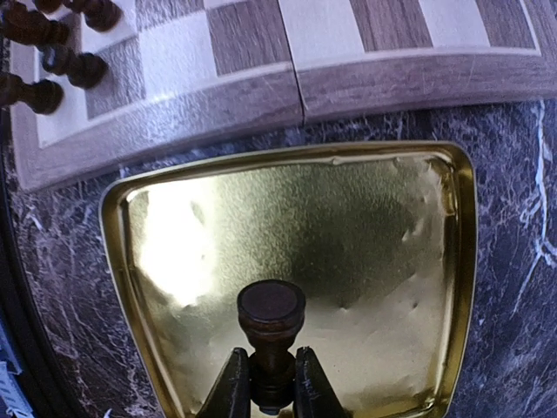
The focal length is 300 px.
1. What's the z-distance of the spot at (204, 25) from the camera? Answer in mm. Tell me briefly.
Around 99mm.
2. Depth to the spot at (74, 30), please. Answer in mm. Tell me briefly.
It's roughly 101mm from the lens.
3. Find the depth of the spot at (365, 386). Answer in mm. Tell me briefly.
Around 146mm.
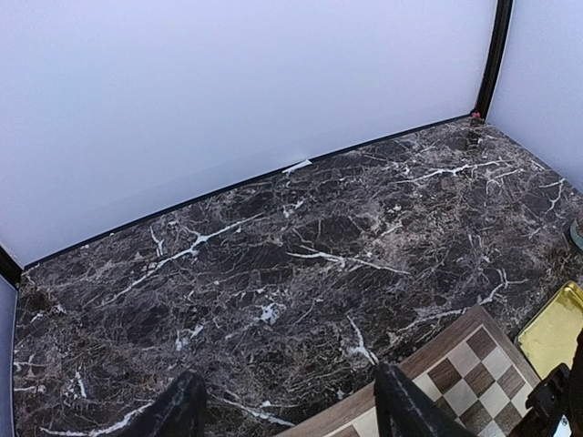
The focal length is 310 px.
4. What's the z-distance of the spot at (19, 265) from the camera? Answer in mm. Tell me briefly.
Around 446mm.
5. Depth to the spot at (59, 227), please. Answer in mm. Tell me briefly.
It's roughly 449mm from the lens.
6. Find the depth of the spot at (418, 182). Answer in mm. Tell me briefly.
Around 519mm.
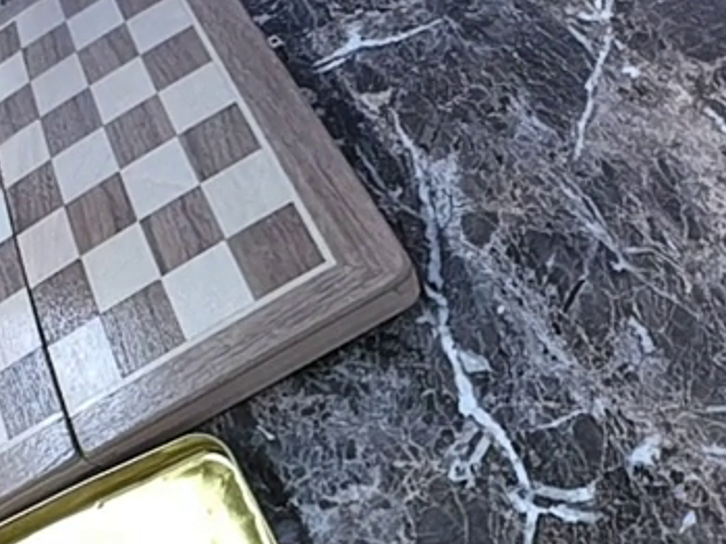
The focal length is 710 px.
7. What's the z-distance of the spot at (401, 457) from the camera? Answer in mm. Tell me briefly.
Around 258mm.
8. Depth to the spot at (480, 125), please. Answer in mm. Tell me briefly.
It's roughly 319mm from the lens.
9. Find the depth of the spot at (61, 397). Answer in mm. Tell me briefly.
Around 259mm.
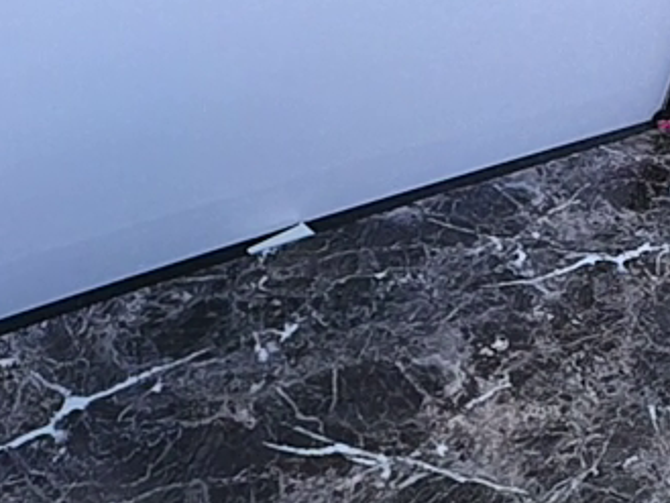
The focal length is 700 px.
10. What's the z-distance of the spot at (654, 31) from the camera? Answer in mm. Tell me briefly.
Around 748mm.
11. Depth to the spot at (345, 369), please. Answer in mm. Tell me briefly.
It's roughly 484mm from the lens.
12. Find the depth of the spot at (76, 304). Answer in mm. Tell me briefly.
Around 525mm.
